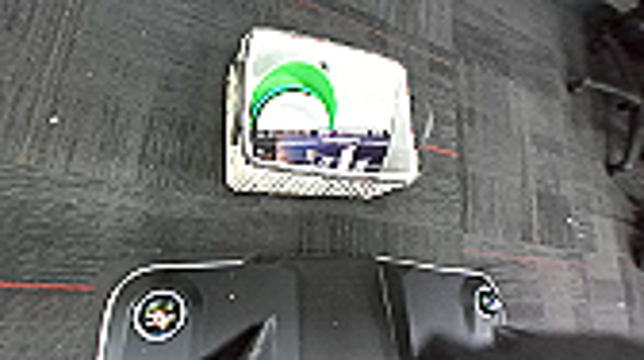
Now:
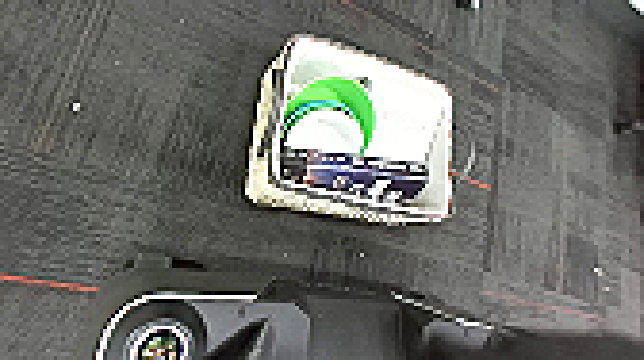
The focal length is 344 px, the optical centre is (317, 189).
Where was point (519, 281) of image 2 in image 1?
[497, 238]
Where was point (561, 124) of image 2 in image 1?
[517, 89]
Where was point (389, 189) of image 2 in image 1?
[357, 158]
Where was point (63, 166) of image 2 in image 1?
[48, 176]
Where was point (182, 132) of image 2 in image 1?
[158, 133]
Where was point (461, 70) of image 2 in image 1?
[416, 50]
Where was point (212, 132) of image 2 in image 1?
[187, 130]
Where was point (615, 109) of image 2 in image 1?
[565, 70]
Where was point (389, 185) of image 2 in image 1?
[354, 152]
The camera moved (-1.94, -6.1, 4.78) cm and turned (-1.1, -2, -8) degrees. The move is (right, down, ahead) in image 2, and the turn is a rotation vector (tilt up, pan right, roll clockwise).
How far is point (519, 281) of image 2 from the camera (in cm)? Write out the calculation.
Same point in image 1: (497, 238)
Lens distortion: small
With the camera's turn undone = (497, 238) rotated by (1.1, 2, 8) degrees = (504, 258)
Parallax in y = 258 - 281 = -23 px
Pixels from centre = 258 - 189 = 69 px
Depth = (focal length × move down - pixels from centre × move ahead) / parallax = (344 × (-6.1) - 69 × 4.78) / (-23) = (-2098.4 - 329.82) / (-23) = -2428.22 / (-23) = 105.6 cm
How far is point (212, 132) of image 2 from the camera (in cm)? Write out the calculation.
Same point in image 1: (187, 130)
Lens distortion: small
With the camera's turn undone = (187, 130) rotated by (1.1, 2, 8) degrees = (210, 107)
Parallax in y = 107 - 132 = -25 px
Pixels from centre = 107 - 189 = -82 px
Depth = (focal length × move down - pixels from centre × move ahead) / parallax = (344 × (-6.1) - (-82) × 4.78) / (-25) = (-2098.4 - (-391.96)) / (-25) = -1706.44 / (-25) = 68.3 cm
